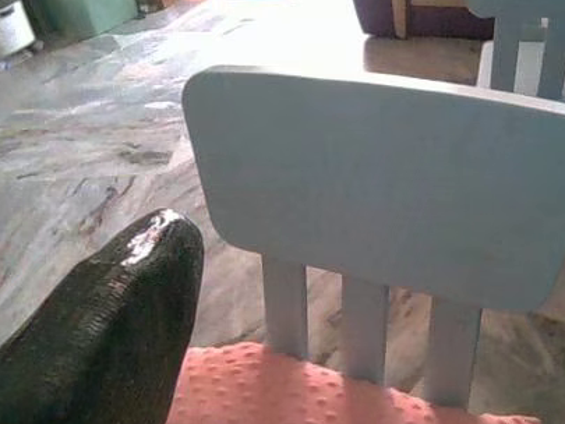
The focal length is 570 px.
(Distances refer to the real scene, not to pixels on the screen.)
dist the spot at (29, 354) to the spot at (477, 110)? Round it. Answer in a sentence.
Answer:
The spot at (29, 354) and the spot at (477, 110) sit about 0.41 m from each other.
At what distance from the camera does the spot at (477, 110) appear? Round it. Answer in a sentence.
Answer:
The spot at (477, 110) sits 0.42 m from the camera.
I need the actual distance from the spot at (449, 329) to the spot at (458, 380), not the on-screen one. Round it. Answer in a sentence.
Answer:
The distance of the spot at (449, 329) from the spot at (458, 380) is about 0.06 m.
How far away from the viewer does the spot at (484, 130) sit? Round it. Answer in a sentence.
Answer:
Along the camera's viewing axis, the spot at (484, 130) is 0.43 m out.
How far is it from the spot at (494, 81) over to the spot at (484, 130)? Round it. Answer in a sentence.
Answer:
The actual distance between the spot at (494, 81) and the spot at (484, 130) is close to 0.75 m.
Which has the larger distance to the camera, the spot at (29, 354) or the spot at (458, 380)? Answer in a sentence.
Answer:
When the spot at (29, 354) and the spot at (458, 380) are compared by camera distance, the farther is the spot at (458, 380).
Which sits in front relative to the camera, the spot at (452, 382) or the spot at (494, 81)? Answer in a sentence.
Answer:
Between the spot at (494, 81) and the spot at (452, 382), the nearer to the camera turns out to be the spot at (452, 382).
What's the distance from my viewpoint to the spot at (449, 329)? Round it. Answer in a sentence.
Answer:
The image puts the spot at (449, 329) at a depth of 0.53 m.
